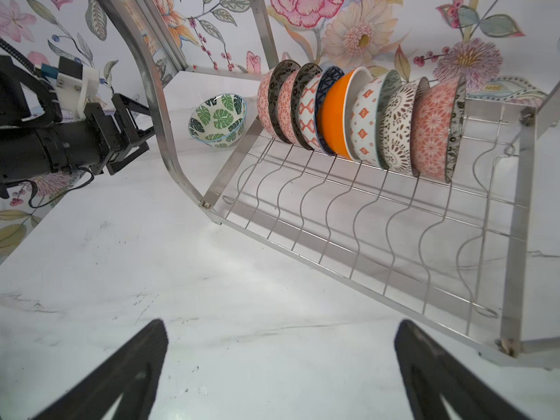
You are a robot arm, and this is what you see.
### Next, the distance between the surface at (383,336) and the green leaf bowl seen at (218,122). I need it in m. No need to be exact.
Close to 0.46 metres.

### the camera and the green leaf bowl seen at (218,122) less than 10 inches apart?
no

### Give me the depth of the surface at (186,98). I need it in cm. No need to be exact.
Estimated at 61 centimetres.

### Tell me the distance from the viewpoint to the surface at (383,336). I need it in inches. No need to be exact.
I'd say 11 inches.

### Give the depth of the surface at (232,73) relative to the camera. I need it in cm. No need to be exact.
That's 65 centimetres.

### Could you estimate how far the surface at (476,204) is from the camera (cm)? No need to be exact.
About 32 centimetres.

